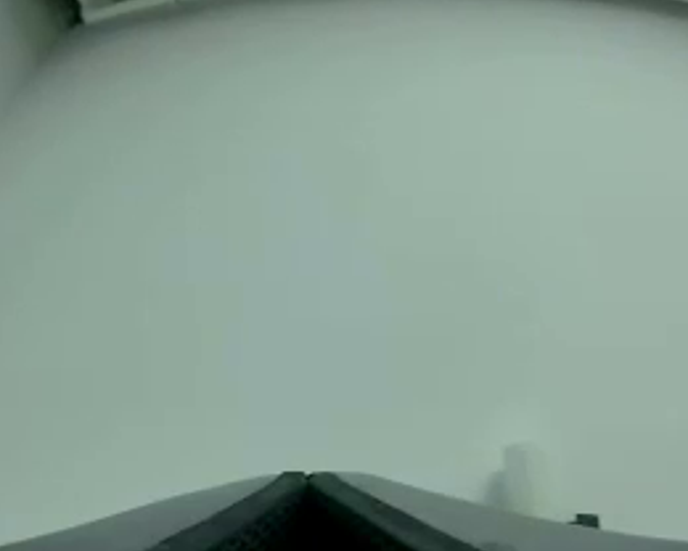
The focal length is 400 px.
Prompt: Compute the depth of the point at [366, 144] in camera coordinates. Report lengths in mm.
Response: About 805 millimeters.

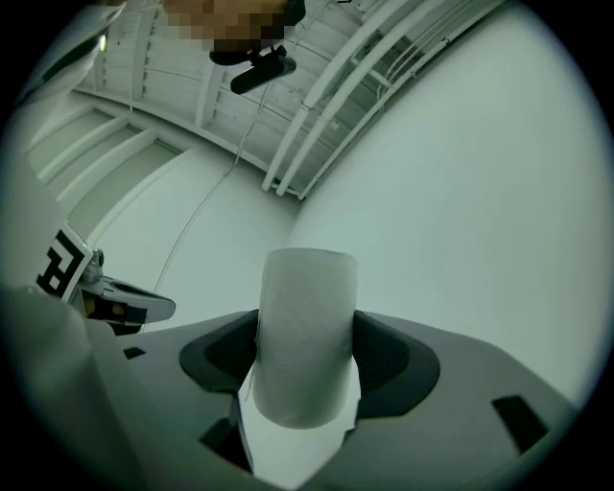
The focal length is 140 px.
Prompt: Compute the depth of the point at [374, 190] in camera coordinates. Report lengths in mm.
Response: About 524 millimeters.

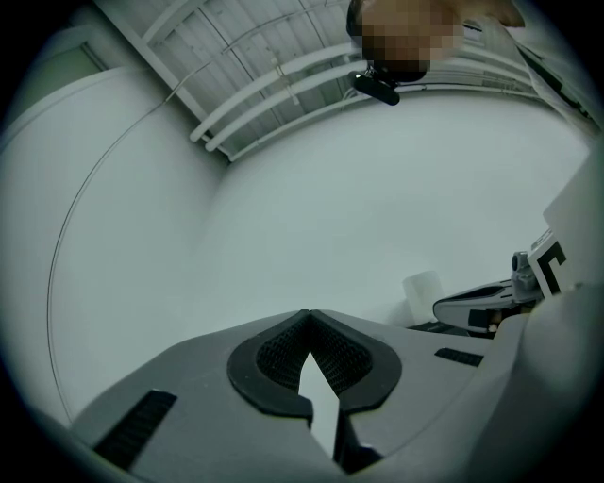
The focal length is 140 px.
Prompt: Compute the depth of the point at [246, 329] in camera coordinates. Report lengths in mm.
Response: About 75 millimeters.

